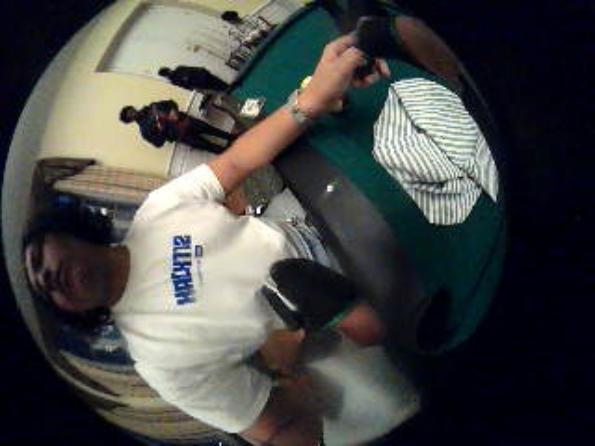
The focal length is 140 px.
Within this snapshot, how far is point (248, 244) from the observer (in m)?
0.300

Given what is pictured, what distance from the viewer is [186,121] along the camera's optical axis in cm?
131.3

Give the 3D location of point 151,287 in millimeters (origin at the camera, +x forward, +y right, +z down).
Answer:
(182, -187, 124)

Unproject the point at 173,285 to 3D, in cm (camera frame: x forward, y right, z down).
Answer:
(19.1, -14.4, 11.6)

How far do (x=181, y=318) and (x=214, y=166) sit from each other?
34.5cm

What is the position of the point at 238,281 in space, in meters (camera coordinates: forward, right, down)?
(0.234, -0.043, 0.119)

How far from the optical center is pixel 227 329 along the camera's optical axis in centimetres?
17.2

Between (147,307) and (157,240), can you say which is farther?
(157,240)

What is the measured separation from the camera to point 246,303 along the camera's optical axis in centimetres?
21.0

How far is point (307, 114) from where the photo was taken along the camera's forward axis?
0.212m

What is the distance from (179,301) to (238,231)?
183mm

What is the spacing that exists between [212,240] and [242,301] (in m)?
0.125

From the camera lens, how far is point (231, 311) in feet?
0.630

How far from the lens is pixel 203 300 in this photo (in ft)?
0.622

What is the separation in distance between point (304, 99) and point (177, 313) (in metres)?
0.395

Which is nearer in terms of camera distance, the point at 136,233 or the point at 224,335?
the point at 224,335

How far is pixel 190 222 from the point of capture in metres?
0.275

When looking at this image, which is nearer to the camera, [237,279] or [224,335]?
[224,335]

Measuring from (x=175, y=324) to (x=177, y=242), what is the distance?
0.143 metres

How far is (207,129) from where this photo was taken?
1550mm

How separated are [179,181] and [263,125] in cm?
24.8
